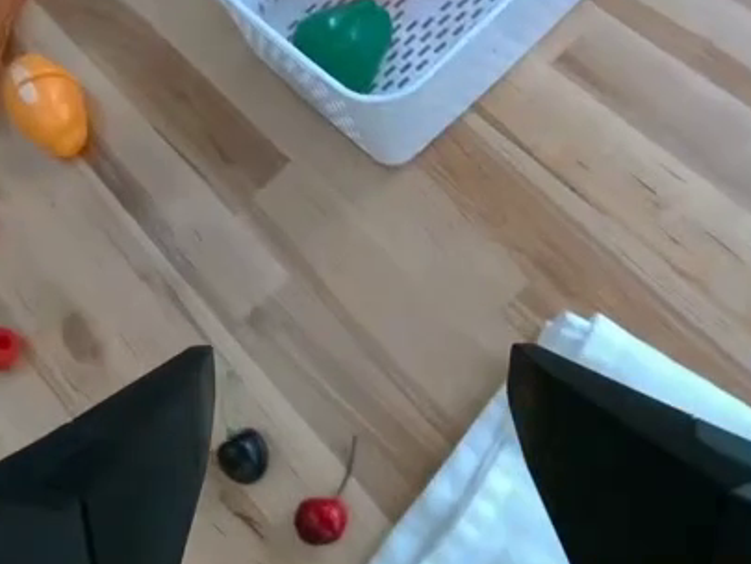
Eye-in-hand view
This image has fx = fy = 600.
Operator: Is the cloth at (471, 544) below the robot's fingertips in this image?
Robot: Yes.
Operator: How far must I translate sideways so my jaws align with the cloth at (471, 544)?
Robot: Right by 2.3 in.
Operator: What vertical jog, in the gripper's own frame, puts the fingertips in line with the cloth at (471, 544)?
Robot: Down by 5.7 in.
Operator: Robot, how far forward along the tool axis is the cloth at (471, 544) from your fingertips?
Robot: 4.0 in.
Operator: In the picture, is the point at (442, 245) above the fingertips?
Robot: Yes.
